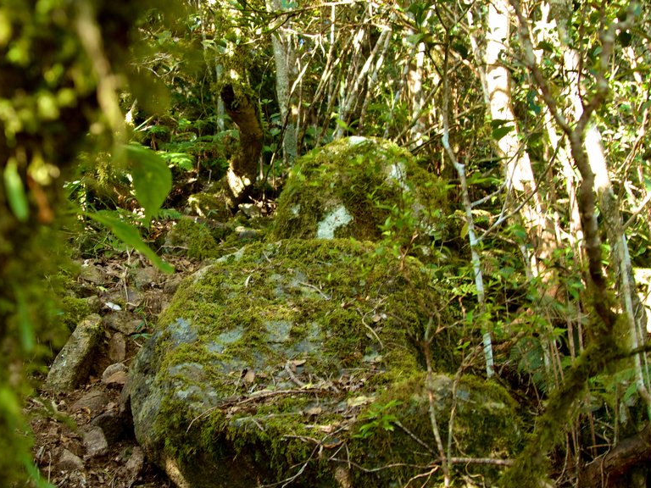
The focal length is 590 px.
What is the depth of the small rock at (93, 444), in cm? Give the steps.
Edge pixels: (95, 426), (95, 457)
Actual span ≈ 20.2 cm
Span in pixels = 457 − 426 = 31 px
Distance from the camera = focal length × actual span ÷ span in pixels = 590 × 20.2 ÷ 31 = 384.5 cm
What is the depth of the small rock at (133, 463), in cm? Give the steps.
Edge pixels: (142, 450), (128, 477)
Actual span ≈ 18.8 cm
Span in pixels = √((142 − 128)² + (477 − 450)²) = 30 px
Distance from the camera = focal length × actual span ÷ span in pixels = 590 × 18.8 ÷ 30 = 369.7 cm
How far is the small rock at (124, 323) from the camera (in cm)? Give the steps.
Edge pixels: (106, 314), (143, 330)
Actual span ≈ 35.3 cm
Span in pixels = √((143 − 106)² + (330 − 314)²) = 40 px
Distance from the camera = focal length × actual span ÷ span in pixels = 590 × 35.3 ÷ 40 = 520.7 cm
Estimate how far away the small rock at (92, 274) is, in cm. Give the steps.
Edge pixels: (79, 269), (105, 277)
Actual span ≈ 26.9 cm
Span in pixels = √((105 − 79)² + (277 − 269)²) = 27 px
Distance from the camera = focal length × actual span ÷ span in pixels = 590 × 26.9 ÷ 27 = 587.8 cm
